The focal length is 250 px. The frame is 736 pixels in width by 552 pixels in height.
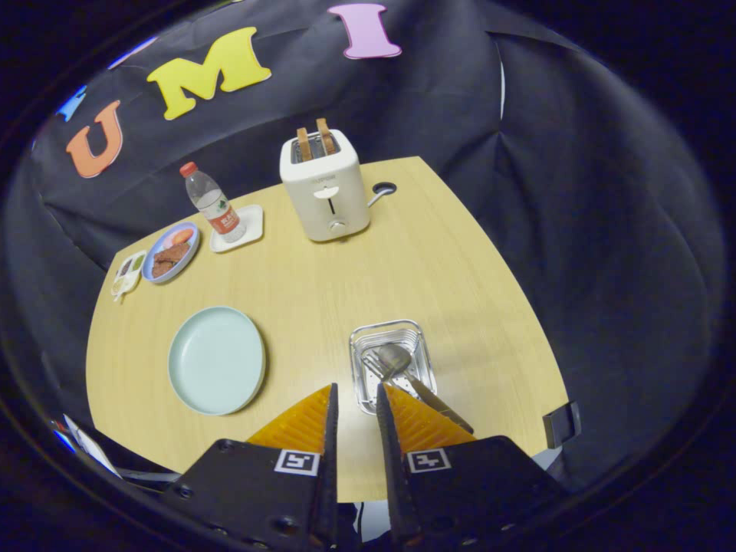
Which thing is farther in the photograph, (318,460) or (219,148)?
(219,148)

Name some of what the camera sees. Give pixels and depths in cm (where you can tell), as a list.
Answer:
- wire cutlery holder (392,361)
- small dish (128,274)
- water bottle (211,202)
- pale green plate (217,359): 32.8 cm
- white toaster (325,188): 34.4 cm
- dark clamp (562,423)

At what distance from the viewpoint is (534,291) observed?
0.74m

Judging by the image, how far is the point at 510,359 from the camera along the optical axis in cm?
28.5

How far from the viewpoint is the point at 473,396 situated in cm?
26.1

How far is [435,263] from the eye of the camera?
406 mm

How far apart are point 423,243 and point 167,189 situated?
0.83m

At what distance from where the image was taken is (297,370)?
31.6 centimetres

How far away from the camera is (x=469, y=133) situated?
0.63 meters

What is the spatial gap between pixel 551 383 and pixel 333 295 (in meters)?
0.38

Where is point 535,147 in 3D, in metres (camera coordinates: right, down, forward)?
(0.493, -0.432, 0.490)

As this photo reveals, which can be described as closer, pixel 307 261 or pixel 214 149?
pixel 307 261

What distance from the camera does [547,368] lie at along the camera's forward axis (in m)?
0.26

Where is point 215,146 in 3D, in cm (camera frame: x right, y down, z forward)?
(-44.9, -45.1, 53.2)

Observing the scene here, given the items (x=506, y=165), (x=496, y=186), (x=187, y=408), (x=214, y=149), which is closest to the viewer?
(x=187, y=408)

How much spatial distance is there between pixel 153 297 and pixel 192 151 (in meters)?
0.51

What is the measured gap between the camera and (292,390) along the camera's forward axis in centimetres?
29.6

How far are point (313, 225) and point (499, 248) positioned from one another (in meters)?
0.77
